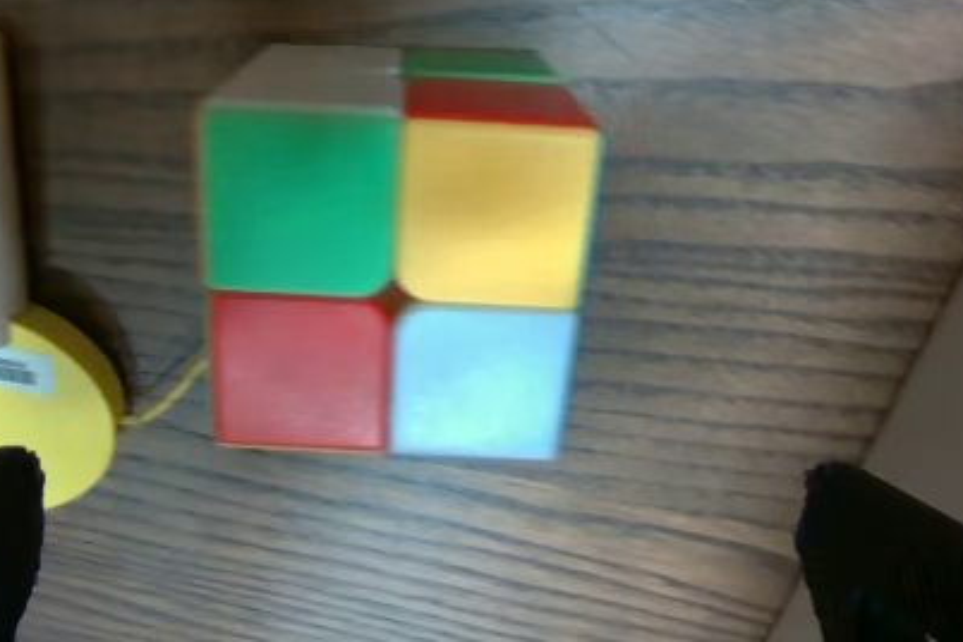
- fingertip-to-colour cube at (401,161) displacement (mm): left by 2; up by 36; forward by 16
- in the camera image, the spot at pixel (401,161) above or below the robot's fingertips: above
